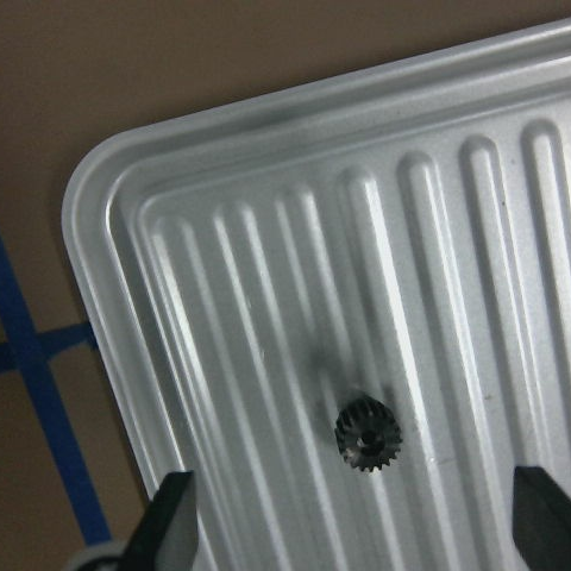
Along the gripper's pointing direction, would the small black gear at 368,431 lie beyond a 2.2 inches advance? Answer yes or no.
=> No
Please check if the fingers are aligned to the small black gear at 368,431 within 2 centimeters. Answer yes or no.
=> Yes
